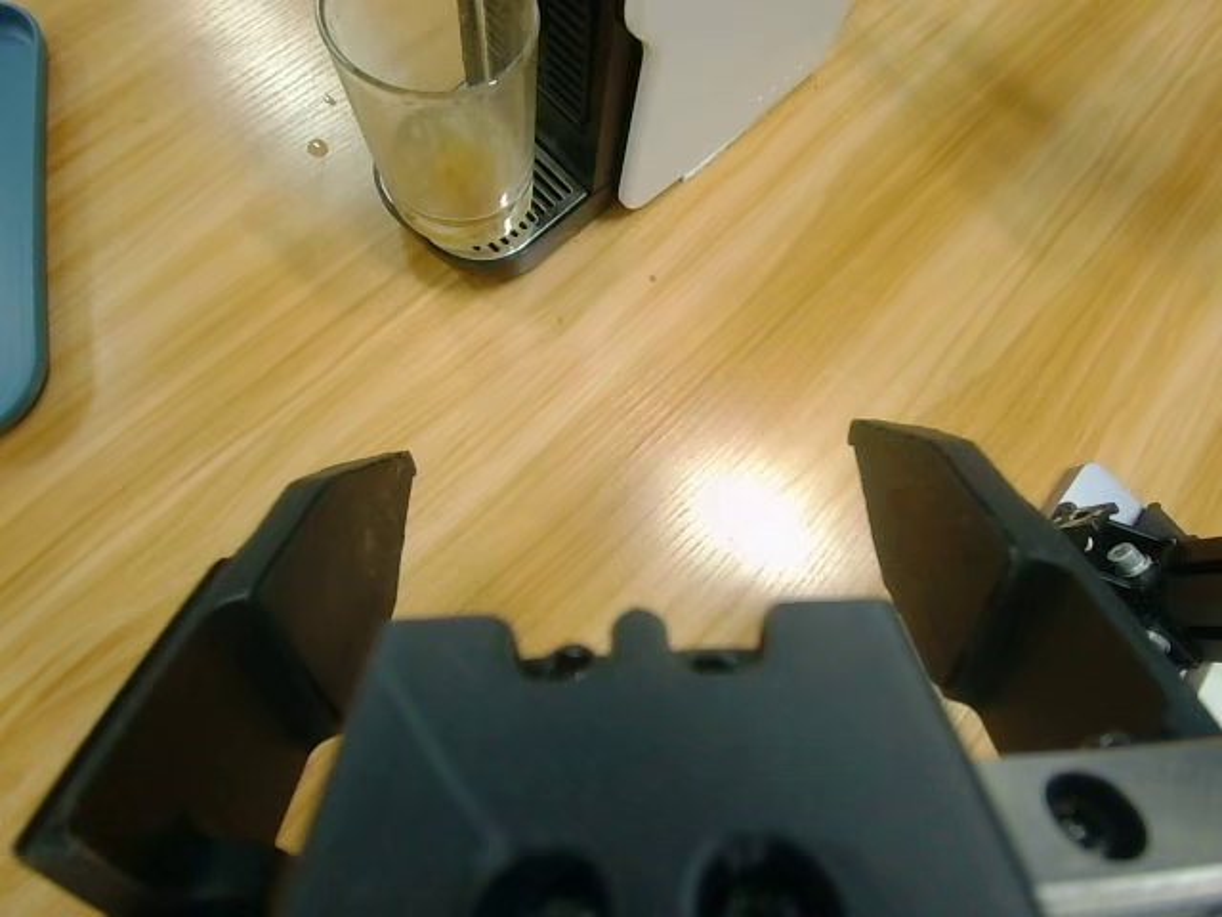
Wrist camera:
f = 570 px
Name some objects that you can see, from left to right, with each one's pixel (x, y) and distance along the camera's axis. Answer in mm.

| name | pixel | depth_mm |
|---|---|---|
| blue tray | [23, 323] | 242 |
| coffee machine | [634, 98] | 234 |

